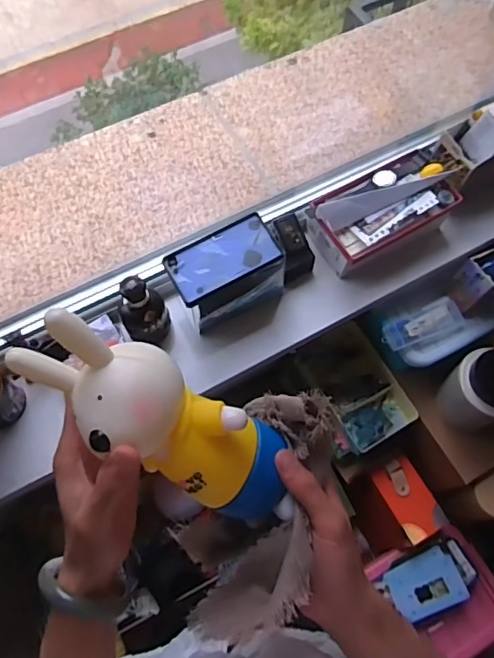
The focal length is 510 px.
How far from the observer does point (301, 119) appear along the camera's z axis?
0.843 meters

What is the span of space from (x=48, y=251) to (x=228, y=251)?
0.290 meters

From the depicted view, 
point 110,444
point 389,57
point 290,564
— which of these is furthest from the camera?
point 389,57

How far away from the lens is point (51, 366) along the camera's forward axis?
0.323m

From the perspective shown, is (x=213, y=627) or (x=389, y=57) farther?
(x=389, y=57)

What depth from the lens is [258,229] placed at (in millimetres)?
639

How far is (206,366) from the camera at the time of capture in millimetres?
756

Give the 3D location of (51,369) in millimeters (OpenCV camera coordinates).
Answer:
(-123, 26, 323)

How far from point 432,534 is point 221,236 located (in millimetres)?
617

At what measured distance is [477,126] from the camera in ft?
2.337

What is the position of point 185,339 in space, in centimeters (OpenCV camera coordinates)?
(-9.0, 1.5, 74.8)

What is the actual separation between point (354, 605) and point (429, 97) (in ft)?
2.590

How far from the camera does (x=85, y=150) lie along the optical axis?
2.692ft

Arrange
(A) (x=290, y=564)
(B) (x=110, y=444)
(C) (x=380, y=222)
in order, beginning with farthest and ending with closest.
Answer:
(C) (x=380, y=222) → (A) (x=290, y=564) → (B) (x=110, y=444)

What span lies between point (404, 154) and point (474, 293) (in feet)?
0.732

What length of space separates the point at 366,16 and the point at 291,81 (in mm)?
862

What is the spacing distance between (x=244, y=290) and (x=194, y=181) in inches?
9.68

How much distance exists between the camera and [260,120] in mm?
844

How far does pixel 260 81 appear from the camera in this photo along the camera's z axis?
88.3 centimetres

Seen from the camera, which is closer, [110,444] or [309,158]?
[110,444]

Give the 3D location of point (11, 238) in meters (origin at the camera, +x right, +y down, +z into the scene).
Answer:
(-0.347, -0.133, 0.755)

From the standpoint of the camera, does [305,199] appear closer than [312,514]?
No

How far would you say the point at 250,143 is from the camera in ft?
2.697
